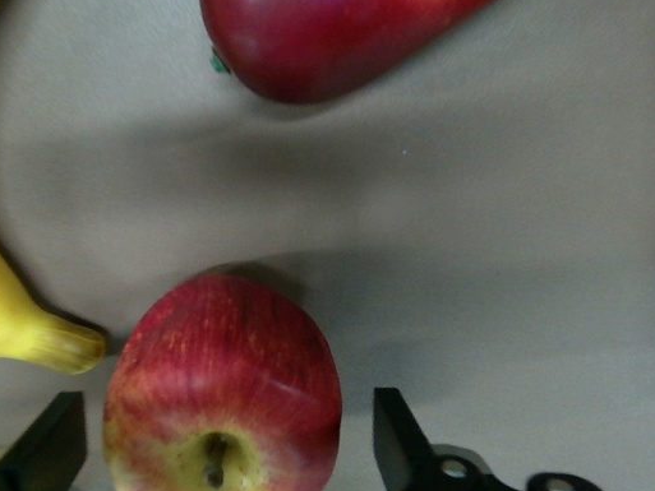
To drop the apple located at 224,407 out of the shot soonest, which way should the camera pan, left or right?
right
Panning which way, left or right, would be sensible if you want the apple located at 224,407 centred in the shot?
left
